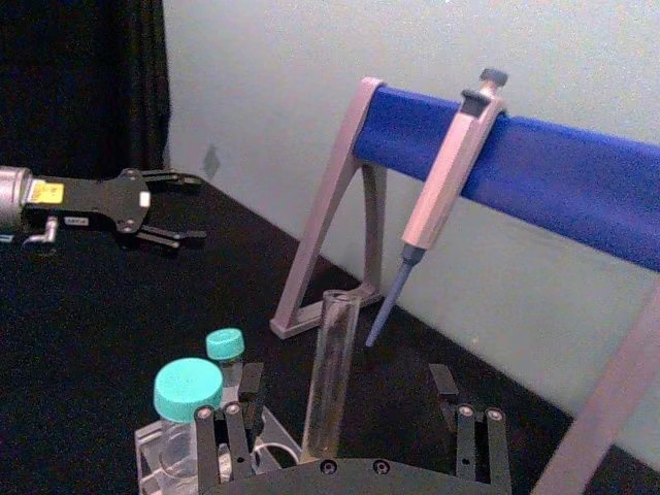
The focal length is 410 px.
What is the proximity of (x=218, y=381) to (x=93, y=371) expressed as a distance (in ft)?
0.708

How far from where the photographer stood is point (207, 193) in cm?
81.1

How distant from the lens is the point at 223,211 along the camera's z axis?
2.411 ft

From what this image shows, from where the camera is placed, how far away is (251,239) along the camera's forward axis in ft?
2.136

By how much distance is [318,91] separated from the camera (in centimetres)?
58.0

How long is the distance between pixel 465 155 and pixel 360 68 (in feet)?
0.938

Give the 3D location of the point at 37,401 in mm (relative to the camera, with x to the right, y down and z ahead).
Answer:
(-233, 124, 323)

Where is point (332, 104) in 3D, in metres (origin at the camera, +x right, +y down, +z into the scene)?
(0.007, -0.200, 0.566)

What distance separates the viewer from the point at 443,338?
0.485m

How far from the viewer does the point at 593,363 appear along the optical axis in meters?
0.385

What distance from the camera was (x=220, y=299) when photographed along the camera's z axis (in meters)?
0.491

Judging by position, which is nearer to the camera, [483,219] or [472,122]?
[472,122]

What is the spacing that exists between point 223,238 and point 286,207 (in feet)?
0.395

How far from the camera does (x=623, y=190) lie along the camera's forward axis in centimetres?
24.4

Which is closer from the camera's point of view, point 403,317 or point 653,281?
point 653,281

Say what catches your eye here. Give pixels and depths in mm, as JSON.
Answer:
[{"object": "tube", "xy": [330, 376], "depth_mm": 194}]

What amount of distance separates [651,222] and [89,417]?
413 mm

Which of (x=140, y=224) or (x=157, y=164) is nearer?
(x=140, y=224)
